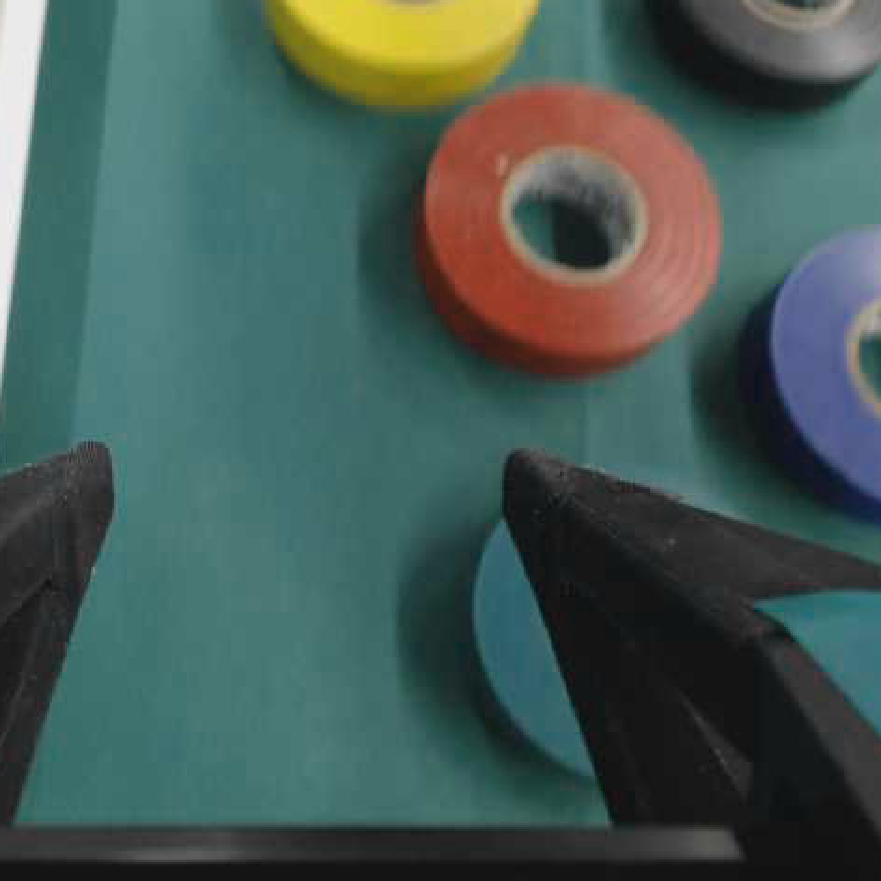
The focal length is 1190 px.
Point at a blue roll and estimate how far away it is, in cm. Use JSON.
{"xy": [835, 433], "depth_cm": 27.4}
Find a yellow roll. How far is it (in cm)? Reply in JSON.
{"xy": [387, 45], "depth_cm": 29.7}
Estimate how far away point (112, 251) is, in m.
0.288
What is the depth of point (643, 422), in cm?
28.8
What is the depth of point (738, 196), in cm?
31.3
